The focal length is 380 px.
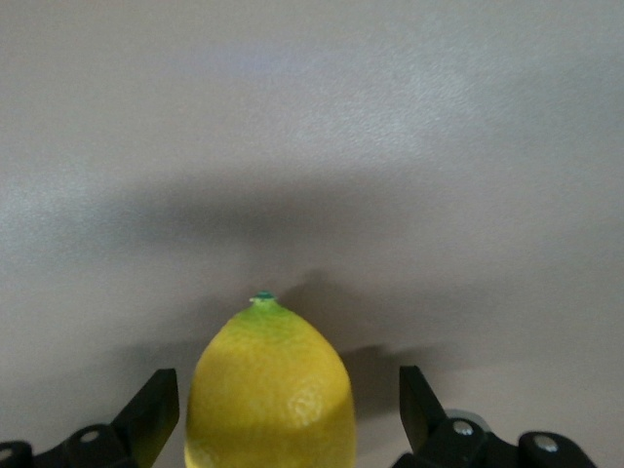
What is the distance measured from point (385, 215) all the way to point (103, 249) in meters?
0.120

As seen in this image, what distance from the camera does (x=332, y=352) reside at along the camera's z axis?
140 millimetres

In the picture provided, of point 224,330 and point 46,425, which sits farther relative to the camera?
point 46,425

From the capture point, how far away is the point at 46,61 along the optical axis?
0.145 metres

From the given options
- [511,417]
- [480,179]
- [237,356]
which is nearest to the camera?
[237,356]

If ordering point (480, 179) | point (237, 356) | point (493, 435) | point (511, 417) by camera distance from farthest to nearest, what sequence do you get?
point (511, 417)
point (480, 179)
point (237, 356)
point (493, 435)

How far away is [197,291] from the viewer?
163 mm

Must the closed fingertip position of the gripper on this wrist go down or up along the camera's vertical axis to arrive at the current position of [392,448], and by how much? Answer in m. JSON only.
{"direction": "down", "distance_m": 0.039}

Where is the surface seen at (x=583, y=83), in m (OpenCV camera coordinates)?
(0.101, -0.057, 0.140)

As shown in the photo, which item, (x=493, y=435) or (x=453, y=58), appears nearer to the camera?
(x=493, y=435)

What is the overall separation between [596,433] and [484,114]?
151 millimetres

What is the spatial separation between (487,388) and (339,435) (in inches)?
3.25

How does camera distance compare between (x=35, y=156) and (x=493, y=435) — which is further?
(x=35, y=156)

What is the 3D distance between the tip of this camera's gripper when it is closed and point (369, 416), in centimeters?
4.4

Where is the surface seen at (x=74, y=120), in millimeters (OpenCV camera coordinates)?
(-96, -46, 150)

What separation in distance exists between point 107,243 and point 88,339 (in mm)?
47

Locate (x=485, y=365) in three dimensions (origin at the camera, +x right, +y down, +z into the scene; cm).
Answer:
(7.6, 5.8, 16.6)

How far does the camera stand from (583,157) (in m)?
0.145

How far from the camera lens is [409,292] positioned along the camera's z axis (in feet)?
0.527

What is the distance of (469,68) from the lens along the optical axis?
14.1 cm

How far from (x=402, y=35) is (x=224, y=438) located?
0.494 feet

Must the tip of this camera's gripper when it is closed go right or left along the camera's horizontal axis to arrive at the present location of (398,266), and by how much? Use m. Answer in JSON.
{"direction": "right", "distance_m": 0.046}

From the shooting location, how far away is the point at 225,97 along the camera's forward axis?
146mm

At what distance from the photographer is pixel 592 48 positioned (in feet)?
0.449

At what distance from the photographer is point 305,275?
0.527 feet

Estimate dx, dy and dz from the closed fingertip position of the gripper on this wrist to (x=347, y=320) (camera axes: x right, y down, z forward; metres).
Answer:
(0.025, -0.023, 0.000)

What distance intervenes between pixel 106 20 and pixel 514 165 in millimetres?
166
